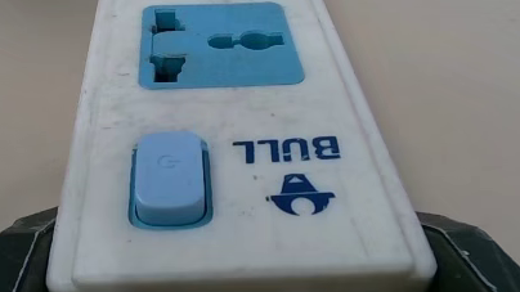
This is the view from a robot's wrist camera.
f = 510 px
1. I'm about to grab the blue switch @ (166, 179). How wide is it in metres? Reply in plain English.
Around 0.010 meters across.
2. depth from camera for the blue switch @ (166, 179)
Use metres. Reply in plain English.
Roughly 0.075 meters from the viewpoint.
